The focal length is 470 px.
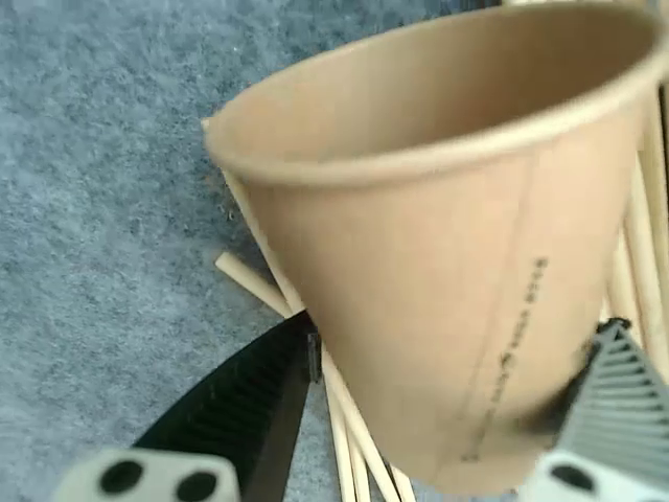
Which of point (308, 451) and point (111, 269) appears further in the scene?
point (308, 451)

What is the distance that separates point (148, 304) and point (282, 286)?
0.162 ft

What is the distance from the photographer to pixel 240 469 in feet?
0.266

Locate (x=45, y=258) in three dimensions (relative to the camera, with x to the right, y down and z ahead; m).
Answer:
(-0.093, 0.002, 0.153)

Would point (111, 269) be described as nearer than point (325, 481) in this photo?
Yes

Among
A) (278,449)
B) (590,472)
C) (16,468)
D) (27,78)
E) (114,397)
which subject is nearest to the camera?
(590,472)

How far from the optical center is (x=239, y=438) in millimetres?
87

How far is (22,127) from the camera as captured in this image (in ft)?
0.433

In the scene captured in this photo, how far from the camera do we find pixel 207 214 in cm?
14.0

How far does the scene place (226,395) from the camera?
9.7 centimetres

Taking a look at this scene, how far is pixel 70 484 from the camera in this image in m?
0.071

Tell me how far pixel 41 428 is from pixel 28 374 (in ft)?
0.101

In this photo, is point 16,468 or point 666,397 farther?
point 16,468

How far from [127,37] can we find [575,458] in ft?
0.430

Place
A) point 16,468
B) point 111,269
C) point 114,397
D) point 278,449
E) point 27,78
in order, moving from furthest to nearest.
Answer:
1. point 16,468
2. point 114,397
3. point 111,269
4. point 27,78
5. point 278,449

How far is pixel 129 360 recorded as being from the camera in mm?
172

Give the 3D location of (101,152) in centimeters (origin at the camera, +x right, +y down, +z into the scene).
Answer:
(-6.5, -2.8, 13.4)

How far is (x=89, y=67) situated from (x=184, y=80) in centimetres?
2.5

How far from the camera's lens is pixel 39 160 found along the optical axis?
0.448 ft

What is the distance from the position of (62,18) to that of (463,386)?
0.416ft

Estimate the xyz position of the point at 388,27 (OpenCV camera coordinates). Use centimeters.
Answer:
(1.3, -5.3, 11.3)

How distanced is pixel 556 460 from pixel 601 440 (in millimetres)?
13

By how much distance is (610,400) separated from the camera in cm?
8.8
